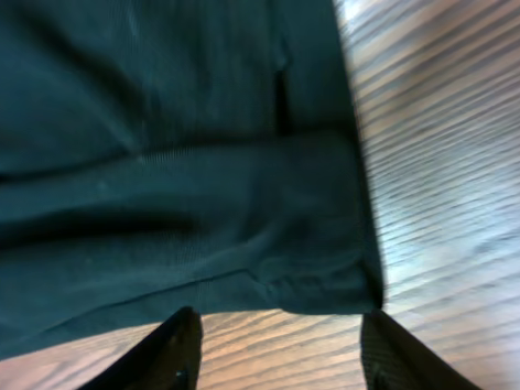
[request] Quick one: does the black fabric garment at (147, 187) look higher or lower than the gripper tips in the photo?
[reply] The black fabric garment at (147, 187) is higher in the photo.
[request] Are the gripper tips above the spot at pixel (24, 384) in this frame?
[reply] Yes.
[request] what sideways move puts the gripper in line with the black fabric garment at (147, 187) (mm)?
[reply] Roughly 60 millimetres left for the black fabric garment at (147, 187).
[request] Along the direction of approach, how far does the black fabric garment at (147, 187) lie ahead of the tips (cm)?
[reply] Estimated 7.4 centimetres.
